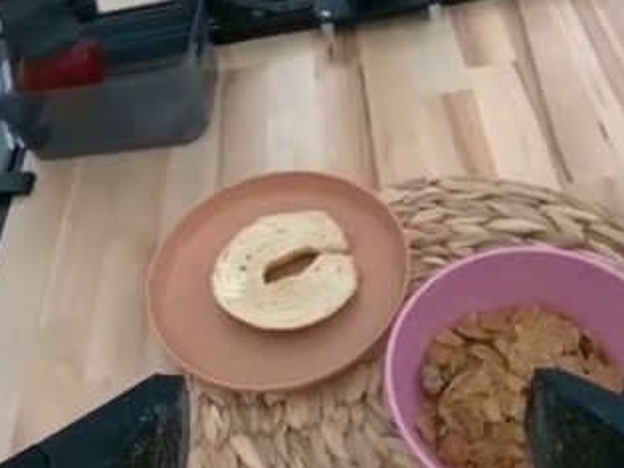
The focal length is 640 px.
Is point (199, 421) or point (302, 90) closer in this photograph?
point (199, 421)

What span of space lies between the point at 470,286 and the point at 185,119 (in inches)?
12.58

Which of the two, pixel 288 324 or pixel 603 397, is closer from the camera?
pixel 603 397

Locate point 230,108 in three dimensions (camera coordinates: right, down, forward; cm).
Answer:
(-7.8, -12.0, 62.5)

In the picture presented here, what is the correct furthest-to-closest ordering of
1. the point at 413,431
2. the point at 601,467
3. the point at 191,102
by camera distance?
1. the point at 191,102
2. the point at 413,431
3. the point at 601,467

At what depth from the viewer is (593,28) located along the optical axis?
0.610 meters

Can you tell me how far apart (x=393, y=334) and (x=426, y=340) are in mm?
42

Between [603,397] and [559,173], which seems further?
[559,173]

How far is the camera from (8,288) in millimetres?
525

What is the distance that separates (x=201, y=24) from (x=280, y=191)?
0.622 ft

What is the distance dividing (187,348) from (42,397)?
11.4cm

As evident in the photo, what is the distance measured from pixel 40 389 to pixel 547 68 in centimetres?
50.2

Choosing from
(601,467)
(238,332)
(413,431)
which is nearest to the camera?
(601,467)

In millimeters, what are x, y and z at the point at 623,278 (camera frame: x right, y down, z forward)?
(169, 24, 347)

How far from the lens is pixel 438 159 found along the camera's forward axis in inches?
21.09

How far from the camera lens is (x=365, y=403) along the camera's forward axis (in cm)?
40.8

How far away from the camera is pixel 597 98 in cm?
55.2

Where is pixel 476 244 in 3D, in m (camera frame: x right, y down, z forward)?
(0.119, 0.008, 0.464)

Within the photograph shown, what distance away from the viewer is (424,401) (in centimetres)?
37.2

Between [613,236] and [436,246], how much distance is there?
0.401 feet

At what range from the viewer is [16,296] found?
51.9 cm

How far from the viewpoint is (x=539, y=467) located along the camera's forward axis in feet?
0.327

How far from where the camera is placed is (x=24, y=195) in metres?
0.596
